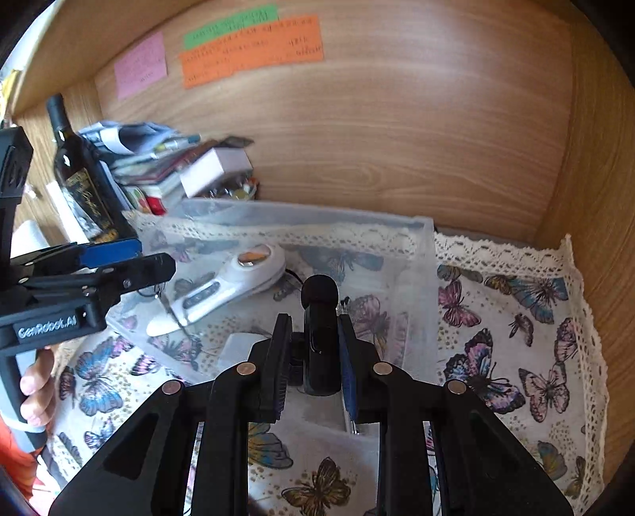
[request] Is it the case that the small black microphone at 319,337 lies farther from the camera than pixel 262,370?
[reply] Yes.
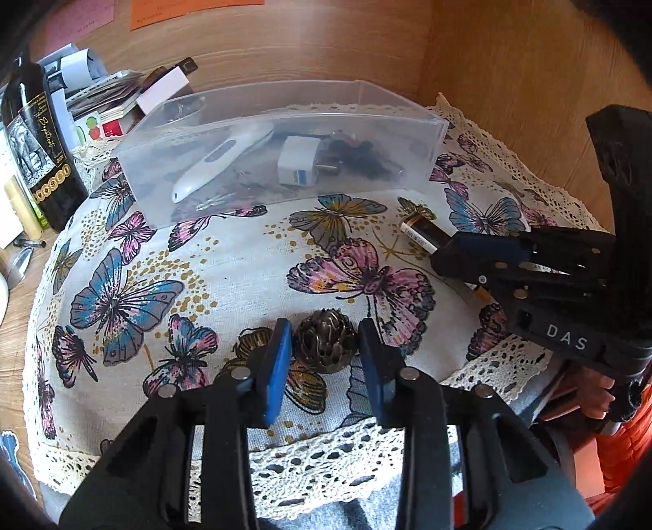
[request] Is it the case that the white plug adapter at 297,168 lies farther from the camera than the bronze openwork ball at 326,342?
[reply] Yes.
